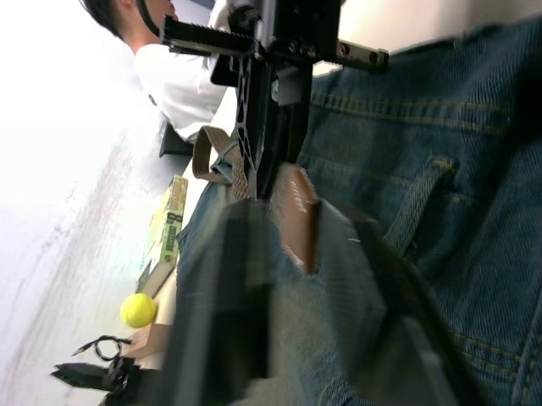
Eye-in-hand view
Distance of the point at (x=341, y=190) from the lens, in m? 0.212 meters
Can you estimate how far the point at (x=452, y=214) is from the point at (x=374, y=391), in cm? 9.9 centimeters
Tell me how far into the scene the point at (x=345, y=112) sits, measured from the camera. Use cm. 22.8 centimeters
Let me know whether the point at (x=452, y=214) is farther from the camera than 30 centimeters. no
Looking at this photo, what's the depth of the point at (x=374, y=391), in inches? 2.5 inches
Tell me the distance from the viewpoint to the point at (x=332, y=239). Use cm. 8.4 centimeters
